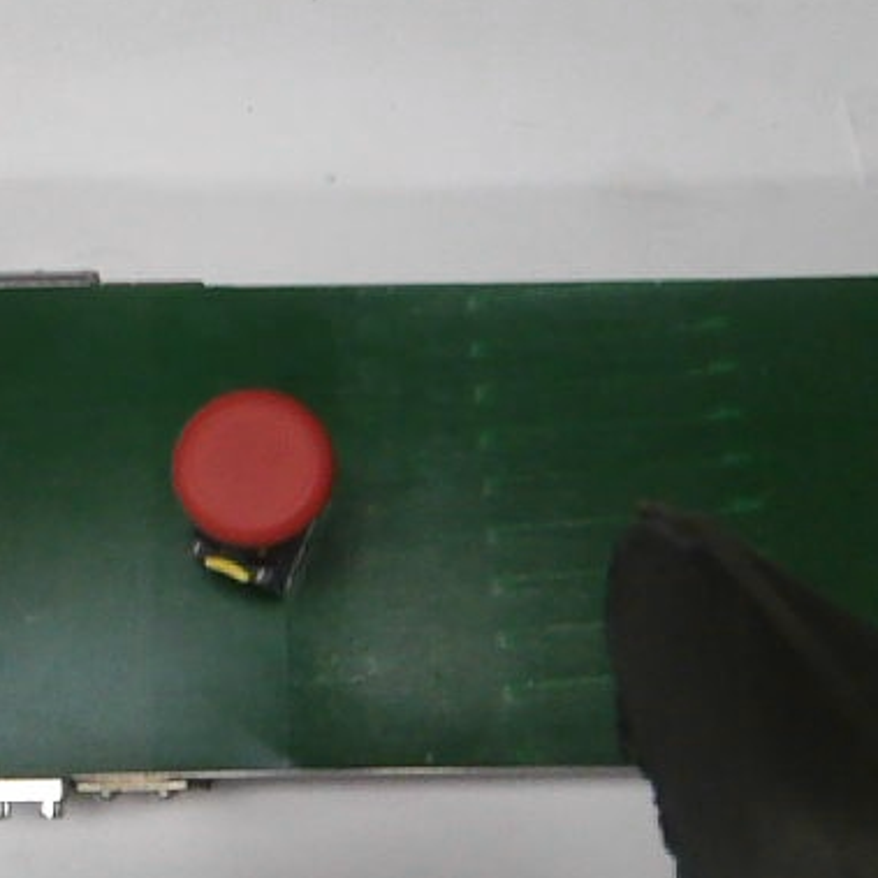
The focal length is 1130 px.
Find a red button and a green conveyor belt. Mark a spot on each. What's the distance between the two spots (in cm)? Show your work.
Red button: pixel (255, 455), depth: about 29.2 cm
Green conveyor belt: pixel (846, 420), depth: about 34.3 cm
Difference across the image: about 17.6 cm
Depth difference = 34.3 - 29.2 = 5.1 cm
Straight-line distance = sqrt(difference across the image^2 + depth difference^2) = sqrt(17.6^2 + 5.1^2) = 18.3 cm
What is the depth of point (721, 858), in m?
0.09
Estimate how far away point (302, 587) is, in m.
0.33
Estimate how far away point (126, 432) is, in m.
0.34
